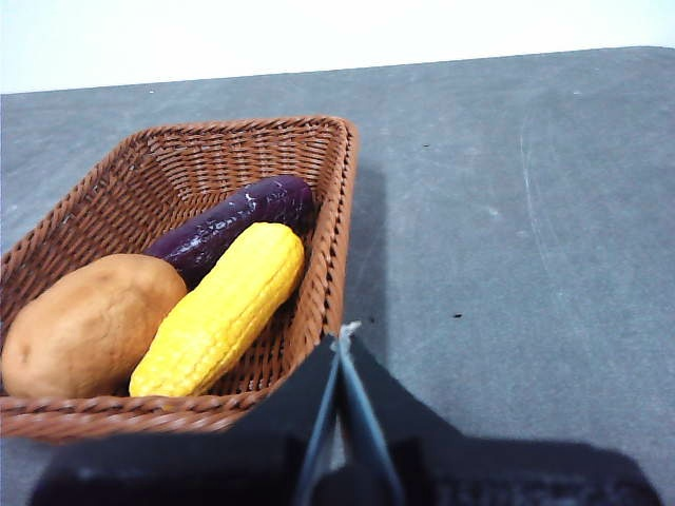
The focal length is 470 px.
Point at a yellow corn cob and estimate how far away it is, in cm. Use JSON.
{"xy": [209, 329], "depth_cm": 23.2}
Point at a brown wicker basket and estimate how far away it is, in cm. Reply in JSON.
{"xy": [165, 174], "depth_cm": 40.8}
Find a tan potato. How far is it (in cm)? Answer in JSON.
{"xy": [76, 343], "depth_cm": 21.8}
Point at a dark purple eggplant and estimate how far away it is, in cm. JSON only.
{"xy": [280, 199], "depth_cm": 33.2}
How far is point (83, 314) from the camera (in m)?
0.222
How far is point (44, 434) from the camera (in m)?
0.182
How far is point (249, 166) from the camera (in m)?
0.411
